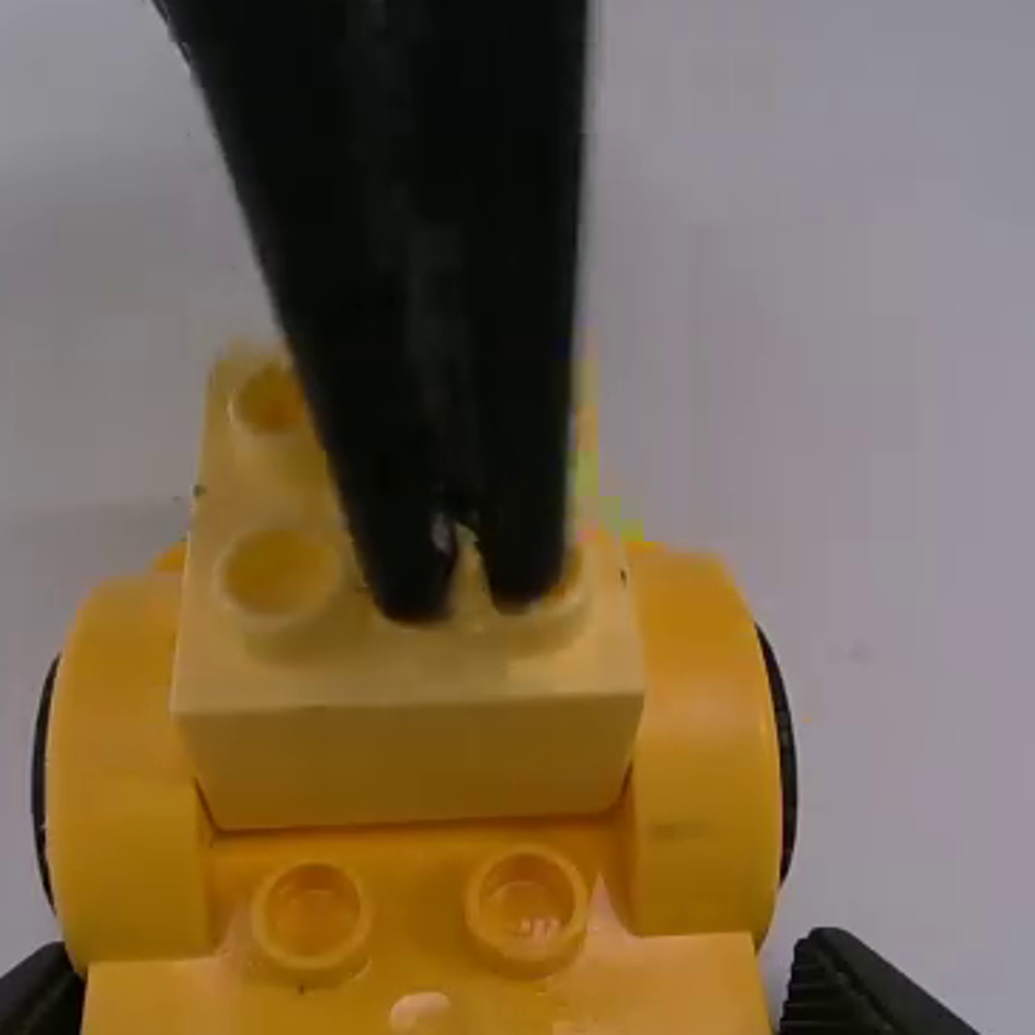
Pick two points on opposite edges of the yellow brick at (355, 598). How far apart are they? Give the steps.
True span ≈ 3.1 cm
Edges: (186, 581), (639, 629)
Apparent span = sqrt((639 - 186)^2 + (629 - 581)^2) = 456 px
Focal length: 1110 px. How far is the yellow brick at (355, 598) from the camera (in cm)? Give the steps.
Distance = focal length * true span / apparent span = 1110 * 3.1 / 456 = 7.5 cm
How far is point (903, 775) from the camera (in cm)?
11.5
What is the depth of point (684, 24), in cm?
19.3
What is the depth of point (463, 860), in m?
0.084
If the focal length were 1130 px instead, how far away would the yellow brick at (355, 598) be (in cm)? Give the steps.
Distance = focal length * true span / apparent span = 1130 * 3.1 / 456 = 7.7 cm
